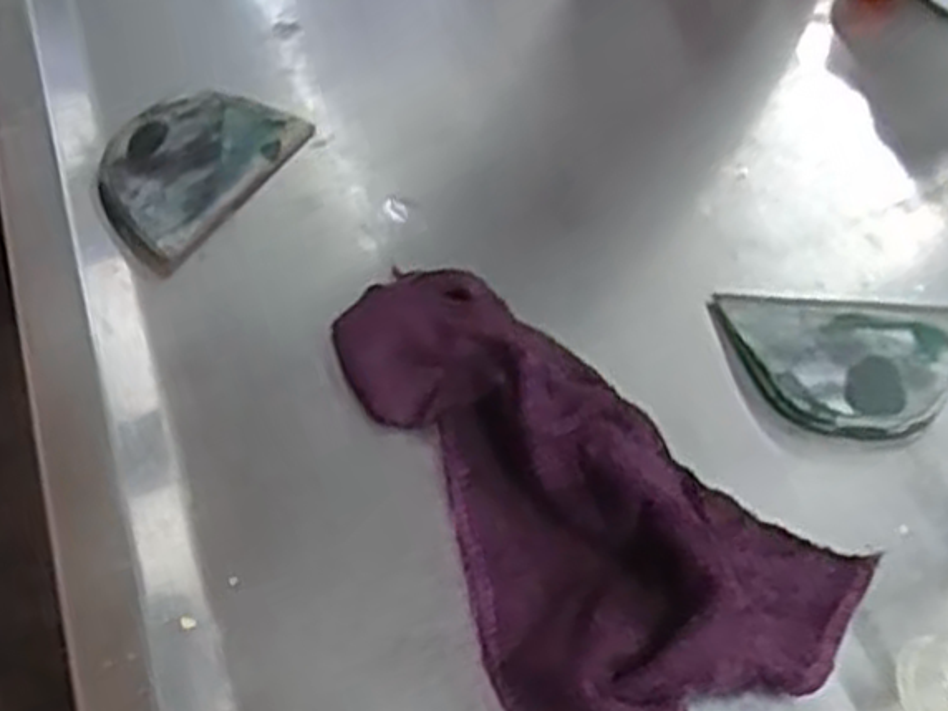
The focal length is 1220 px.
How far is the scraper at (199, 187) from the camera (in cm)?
47.0
